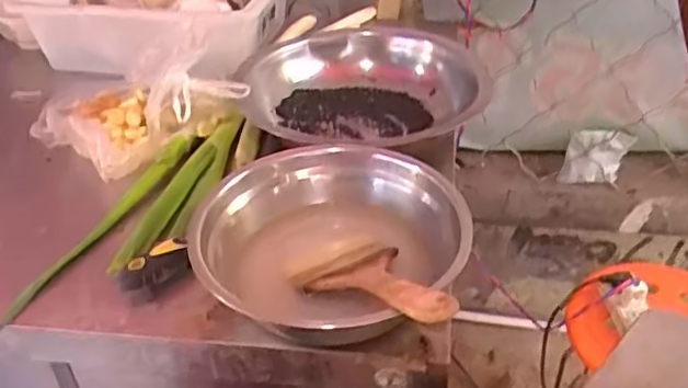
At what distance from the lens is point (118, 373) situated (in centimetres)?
60.8

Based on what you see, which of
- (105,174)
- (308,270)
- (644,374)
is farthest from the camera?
(105,174)

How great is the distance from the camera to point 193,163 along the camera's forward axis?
749mm

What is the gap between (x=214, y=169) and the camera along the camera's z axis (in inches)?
30.04

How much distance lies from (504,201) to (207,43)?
767 mm

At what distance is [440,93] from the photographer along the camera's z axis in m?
0.878

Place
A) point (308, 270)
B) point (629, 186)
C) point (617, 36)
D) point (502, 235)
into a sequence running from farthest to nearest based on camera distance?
1. point (502, 235)
2. point (629, 186)
3. point (617, 36)
4. point (308, 270)

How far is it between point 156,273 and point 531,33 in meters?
0.824

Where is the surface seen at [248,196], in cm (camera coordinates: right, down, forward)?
(-9.0, 0.3, 64.3)

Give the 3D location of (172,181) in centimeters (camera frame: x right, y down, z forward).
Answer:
(-18.6, -1.4, 74.0)

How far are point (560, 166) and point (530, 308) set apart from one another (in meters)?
0.382

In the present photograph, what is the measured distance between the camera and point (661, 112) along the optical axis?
3.978 ft

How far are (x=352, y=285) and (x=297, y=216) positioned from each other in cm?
12.4

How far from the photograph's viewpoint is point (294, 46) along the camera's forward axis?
91.5 cm

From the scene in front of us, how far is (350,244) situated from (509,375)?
97.0 cm

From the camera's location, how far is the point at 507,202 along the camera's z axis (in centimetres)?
134.6

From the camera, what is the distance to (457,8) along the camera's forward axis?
3.821ft

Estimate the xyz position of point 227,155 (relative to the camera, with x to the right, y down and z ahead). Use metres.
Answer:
(-0.133, -0.044, 0.779)

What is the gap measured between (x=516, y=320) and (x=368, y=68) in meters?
0.910

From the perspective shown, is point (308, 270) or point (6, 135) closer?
point (308, 270)

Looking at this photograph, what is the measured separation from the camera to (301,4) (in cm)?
126.6

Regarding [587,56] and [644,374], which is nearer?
[644,374]

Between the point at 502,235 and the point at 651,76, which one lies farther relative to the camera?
the point at 502,235
